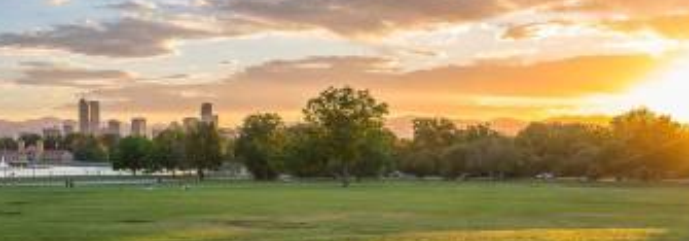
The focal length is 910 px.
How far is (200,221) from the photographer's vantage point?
1694 inches

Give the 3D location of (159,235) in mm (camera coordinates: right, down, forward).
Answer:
(-6730, 4164, 33089)

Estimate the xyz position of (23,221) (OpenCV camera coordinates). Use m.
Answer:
(-14.94, 4.68, 42.23)

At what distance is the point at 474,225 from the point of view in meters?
38.5

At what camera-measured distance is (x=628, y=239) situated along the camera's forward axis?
2117 cm

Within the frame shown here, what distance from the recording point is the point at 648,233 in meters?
23.0

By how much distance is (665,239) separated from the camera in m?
21.1

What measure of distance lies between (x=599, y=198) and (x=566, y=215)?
2283cm

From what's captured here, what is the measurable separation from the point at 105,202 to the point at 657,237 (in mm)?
45390

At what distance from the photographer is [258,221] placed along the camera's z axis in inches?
1690

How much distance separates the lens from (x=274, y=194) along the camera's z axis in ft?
248

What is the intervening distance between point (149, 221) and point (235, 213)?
7.67 m

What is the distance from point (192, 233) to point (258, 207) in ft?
70.3

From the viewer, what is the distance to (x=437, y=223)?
40341 mm

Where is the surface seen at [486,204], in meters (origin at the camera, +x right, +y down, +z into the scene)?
(8.93, 5.30, 58.14)

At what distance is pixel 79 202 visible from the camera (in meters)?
60.6

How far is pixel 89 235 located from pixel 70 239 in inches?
63.7
